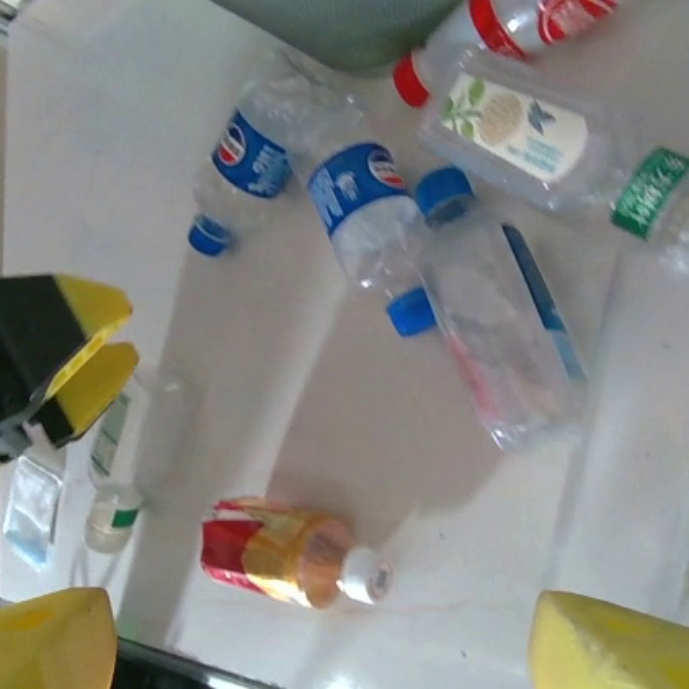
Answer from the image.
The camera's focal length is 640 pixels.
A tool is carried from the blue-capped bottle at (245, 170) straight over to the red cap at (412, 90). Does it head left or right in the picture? right
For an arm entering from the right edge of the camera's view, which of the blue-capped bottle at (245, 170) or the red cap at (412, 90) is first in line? the red cap
